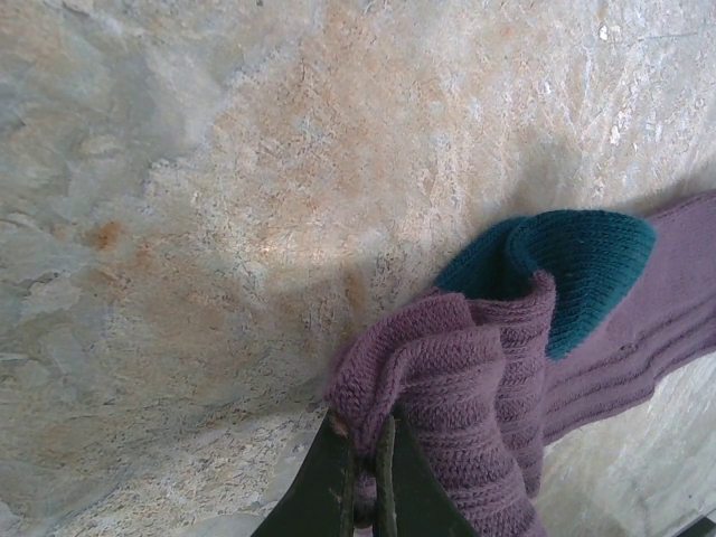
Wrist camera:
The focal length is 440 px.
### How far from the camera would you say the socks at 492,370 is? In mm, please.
It's 91 millimetres away.

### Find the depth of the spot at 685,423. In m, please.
Estimated at 0.260 metres.

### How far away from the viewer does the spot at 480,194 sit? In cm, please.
Roughly 10.8 centimetres from the viewpoint.

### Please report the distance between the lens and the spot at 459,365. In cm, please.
8.8 centimetres from the camera.

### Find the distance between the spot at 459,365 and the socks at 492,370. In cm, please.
About 0.9 centimetres.

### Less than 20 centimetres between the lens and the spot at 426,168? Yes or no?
Yes

